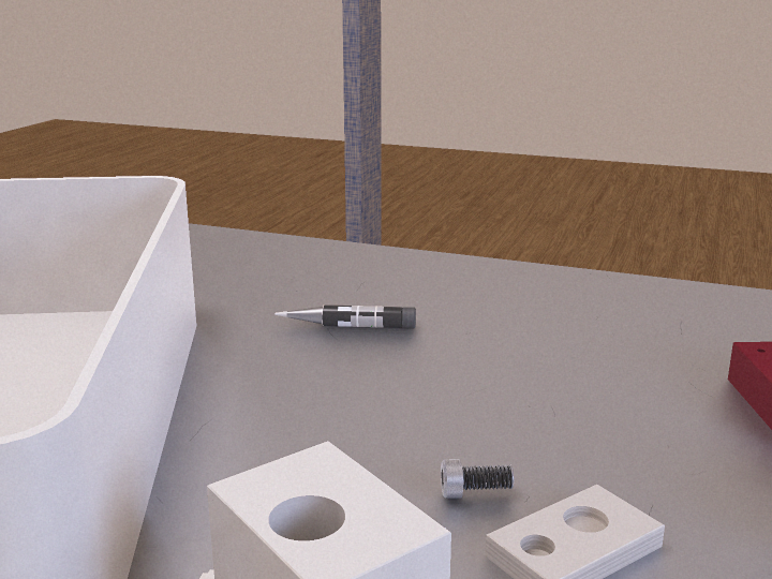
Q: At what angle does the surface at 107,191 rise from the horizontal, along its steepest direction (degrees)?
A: 90 deg
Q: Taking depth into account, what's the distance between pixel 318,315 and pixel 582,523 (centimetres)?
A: 28cm
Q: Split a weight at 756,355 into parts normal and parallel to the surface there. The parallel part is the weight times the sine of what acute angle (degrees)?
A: 1 deg
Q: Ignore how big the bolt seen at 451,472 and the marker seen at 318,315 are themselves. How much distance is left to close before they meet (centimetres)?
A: 19cm
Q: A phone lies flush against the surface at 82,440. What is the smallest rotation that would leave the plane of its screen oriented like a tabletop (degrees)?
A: 90 deg
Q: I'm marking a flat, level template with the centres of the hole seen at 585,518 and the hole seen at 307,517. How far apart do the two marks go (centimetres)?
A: 15cm
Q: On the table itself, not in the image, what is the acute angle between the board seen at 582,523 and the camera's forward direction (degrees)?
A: 55 deg
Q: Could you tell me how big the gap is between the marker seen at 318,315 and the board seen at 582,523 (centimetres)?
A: 22cm
